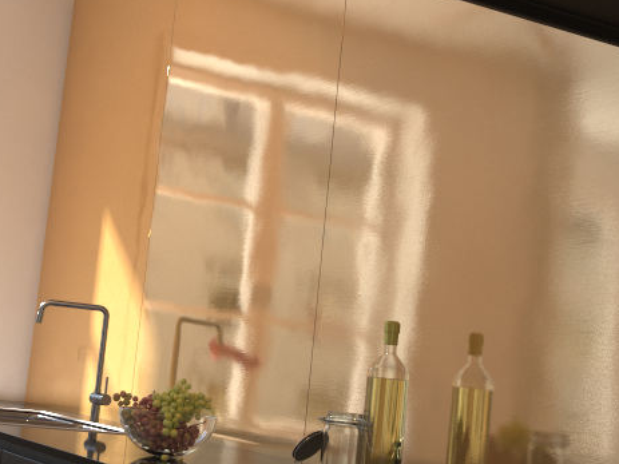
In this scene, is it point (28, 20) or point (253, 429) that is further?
point (28, 20)

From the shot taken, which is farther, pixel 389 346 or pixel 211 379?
pixel 211 379

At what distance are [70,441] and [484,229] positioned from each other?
1.04 m

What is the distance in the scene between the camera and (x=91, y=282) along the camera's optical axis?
14.1 feet

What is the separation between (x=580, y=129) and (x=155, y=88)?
2.07 metres

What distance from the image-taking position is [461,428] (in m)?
2.45

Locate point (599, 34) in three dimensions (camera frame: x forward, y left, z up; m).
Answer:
(2.14, -0.51, 0.35)

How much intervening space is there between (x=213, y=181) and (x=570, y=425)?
5.41ft

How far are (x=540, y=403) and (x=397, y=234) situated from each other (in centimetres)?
61

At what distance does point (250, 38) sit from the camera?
351 centimetres

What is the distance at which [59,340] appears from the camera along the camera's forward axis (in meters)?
4.50

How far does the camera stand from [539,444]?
89.2 inches

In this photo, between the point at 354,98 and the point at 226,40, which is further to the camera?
the point at 226,40

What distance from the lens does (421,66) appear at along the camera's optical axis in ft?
9.07

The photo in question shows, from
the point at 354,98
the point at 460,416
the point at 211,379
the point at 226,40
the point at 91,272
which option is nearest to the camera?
the point at 460,416

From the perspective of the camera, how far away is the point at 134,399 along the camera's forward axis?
8.58 feet

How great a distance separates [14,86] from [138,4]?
79cm

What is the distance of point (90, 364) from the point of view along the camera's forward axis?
165 inches

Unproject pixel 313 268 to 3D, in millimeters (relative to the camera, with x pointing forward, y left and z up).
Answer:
(3024, -8, -92)

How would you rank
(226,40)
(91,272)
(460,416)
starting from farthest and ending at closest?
(91,272) → (226,40) → (460,416)

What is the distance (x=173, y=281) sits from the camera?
12.2 feet

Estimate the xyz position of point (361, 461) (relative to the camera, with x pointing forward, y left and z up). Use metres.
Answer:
(2.30, -0.10, -0.44)

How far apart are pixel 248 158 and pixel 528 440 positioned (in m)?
1.41
